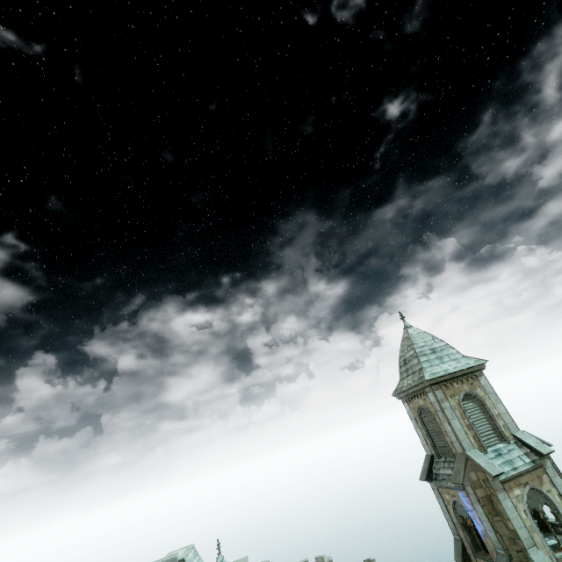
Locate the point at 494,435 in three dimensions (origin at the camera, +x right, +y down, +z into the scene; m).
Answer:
(15.02, 10.88, 19.73)

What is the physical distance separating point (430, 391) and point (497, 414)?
476 centimetres

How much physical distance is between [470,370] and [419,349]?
377cm

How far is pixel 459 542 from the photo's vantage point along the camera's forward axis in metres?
19.8

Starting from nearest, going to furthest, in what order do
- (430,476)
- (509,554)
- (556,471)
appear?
1. (509,554)
2. (556,471)
3. (430,476)

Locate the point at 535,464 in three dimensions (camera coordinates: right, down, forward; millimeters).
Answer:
(16284, 11784, 18000)

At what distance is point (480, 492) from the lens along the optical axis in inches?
704

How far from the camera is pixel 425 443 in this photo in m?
23.0

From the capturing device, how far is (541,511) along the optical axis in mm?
16938

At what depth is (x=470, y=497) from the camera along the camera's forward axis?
18.2 m

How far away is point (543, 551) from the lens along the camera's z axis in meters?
15.9

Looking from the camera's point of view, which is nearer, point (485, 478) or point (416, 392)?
point (485, 478)

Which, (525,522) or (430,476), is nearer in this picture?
(525,522)

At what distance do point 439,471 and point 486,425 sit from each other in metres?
4.97

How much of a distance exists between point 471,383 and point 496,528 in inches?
338

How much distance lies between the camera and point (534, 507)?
56.0 ft

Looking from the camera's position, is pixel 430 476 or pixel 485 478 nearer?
pixel 485 478

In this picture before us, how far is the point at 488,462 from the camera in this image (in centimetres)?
1795

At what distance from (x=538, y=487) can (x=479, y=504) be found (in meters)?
3.84

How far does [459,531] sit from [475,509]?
358cm

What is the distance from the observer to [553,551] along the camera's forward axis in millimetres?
17625

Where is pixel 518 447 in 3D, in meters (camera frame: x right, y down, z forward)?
(16.19, 11.34, 19.16)

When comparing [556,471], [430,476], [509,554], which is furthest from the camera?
[430,476]
